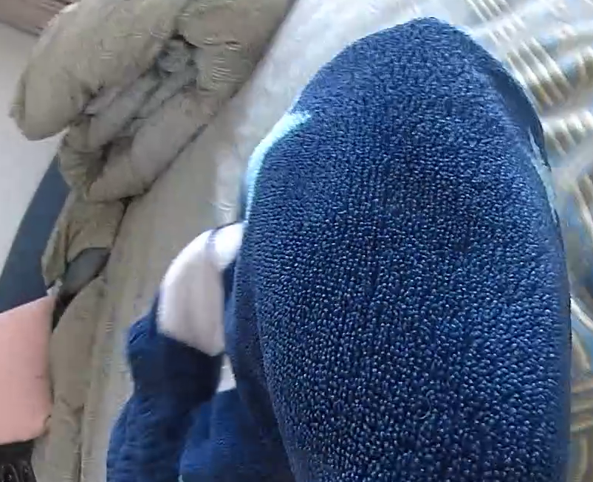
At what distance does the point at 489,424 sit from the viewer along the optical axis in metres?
0.060

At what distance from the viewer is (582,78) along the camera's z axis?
210 mm

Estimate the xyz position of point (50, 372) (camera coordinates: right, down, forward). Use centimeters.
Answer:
(-61.5, 26.8, 97.5)

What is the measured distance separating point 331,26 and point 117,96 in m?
0.444

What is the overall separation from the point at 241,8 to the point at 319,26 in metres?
0.144

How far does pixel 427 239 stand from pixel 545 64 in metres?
0.231

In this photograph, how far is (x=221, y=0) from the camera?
648mm

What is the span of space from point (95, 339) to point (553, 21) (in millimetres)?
1009

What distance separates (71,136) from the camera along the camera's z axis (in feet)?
3.001

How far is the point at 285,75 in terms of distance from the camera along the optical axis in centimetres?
63.5

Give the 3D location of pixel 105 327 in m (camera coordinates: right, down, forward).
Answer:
(-0.416, 0.158, 0.916)

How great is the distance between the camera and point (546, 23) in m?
0.256

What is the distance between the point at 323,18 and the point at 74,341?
0.827 meters

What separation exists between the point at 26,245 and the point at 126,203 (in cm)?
53.9

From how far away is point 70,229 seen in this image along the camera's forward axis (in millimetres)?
1154

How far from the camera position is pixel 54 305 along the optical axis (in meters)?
1.174

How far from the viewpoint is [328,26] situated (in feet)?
1.987

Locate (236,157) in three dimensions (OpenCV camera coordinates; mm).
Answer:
(-86, -118, 638)
